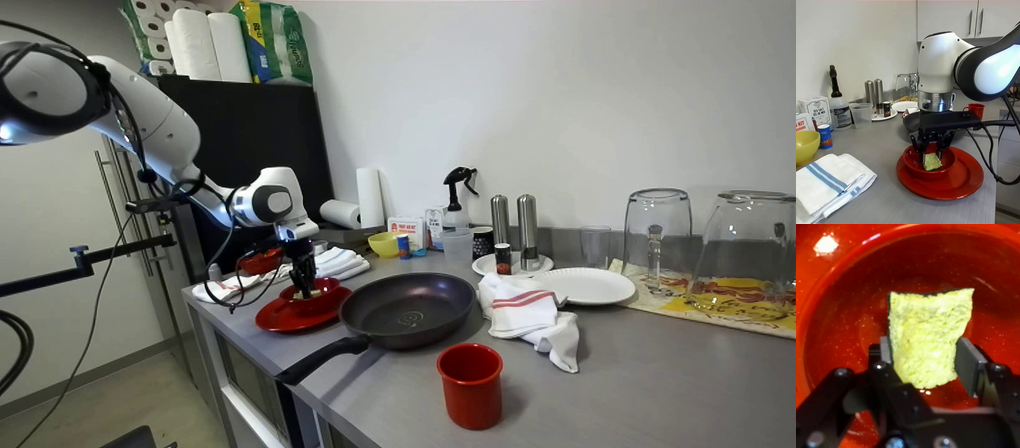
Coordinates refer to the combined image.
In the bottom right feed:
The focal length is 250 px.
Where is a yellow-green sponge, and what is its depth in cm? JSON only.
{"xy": [929, 335], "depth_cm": 15.6}
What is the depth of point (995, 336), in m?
0.188
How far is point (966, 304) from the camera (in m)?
0.152
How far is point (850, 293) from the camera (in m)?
0.173
